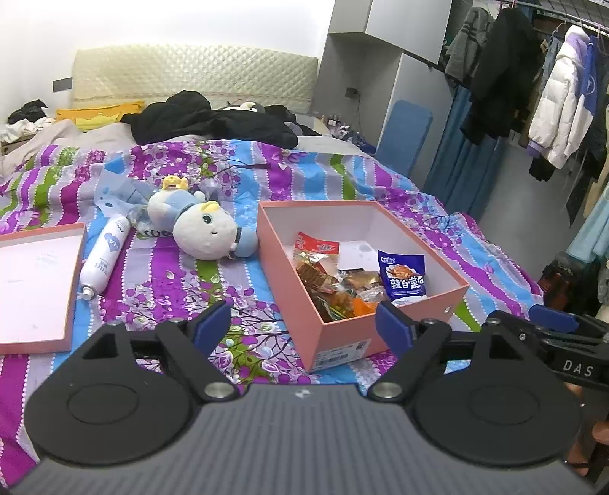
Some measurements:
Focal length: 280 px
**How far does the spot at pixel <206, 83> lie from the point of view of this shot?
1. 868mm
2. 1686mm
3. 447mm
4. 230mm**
2. 1686mm

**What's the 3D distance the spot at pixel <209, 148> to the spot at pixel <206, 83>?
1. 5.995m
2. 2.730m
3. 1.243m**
3. 1.243m

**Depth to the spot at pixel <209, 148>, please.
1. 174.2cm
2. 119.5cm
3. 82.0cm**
3. 82.0cm

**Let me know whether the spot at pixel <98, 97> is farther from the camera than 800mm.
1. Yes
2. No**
1. Yes

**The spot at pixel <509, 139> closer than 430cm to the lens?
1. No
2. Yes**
2. Yes

